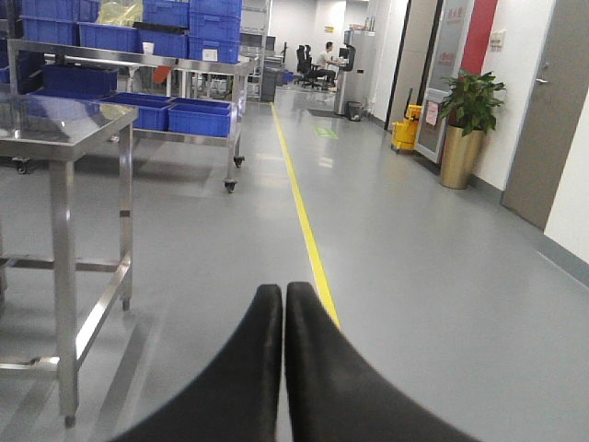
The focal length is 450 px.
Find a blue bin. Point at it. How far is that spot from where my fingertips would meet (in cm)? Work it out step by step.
Where the fingertips would meet: at (287, 315), depth ≈ 12.0 cm
Blue bin: at (95, 36), depth ≈ 287.1 cm
Forward = object depth − fingertip depth = 287.1 − 12.0 = 275.1 cm
Right of the fingertips ≈ -120.5 cm
Down from the fingertips ≈ -107.2 cm
Straight-line distance = √(forward² + right² + down²) = √(275.1² + (-120.5)² + (-107.2)²) = 318.9 cm
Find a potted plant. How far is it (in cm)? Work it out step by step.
Pixel: (469, 106)
Edge pixels: (456, 188), (478, 73)
Size in the image = √((478 − 456)² + (188 − 73)²) = 117 px
Actual size ≈ 95.2 cm
Depth = focal length × actual size ÷ size in the image = 450 × 95.2 ÷ 117 = 366.2 cm
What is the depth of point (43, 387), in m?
1.32
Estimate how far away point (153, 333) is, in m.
1.62
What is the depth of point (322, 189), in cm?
349.6
